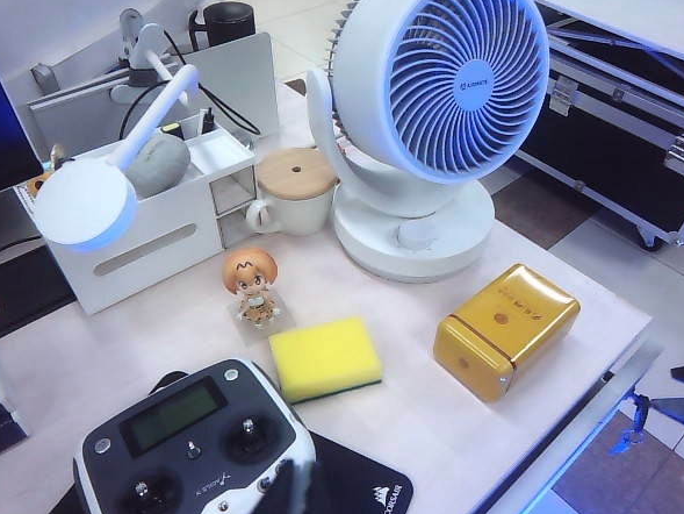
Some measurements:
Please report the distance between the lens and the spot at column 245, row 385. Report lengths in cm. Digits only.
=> 48.6
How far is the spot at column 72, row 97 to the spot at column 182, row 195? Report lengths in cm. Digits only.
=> 19.2
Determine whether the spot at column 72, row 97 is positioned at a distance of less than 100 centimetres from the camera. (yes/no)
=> Yes
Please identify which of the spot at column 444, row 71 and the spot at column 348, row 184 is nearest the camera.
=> spot at column 444, row 71
